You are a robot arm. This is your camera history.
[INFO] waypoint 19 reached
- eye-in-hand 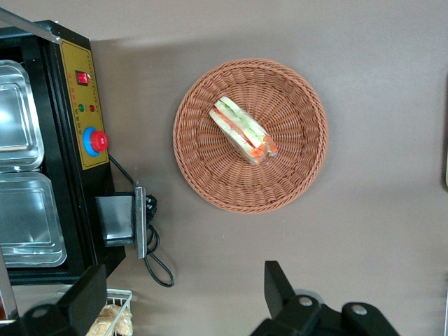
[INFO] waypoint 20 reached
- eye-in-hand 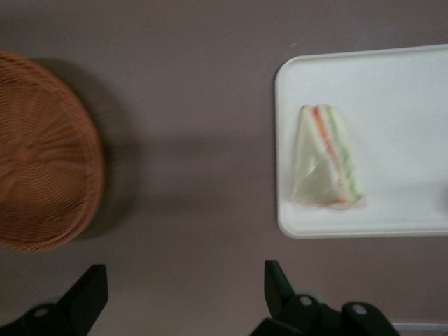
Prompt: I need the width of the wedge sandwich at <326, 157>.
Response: 83 millimeters

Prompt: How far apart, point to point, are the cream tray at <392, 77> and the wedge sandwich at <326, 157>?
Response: 138 millimeters

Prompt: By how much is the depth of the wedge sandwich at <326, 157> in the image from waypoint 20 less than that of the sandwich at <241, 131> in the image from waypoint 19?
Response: 67 millimeters

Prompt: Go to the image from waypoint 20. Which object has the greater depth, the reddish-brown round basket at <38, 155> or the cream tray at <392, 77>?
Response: the reddish-brown round basket

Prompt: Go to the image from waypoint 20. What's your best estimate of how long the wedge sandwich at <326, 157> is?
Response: 150 millimeters

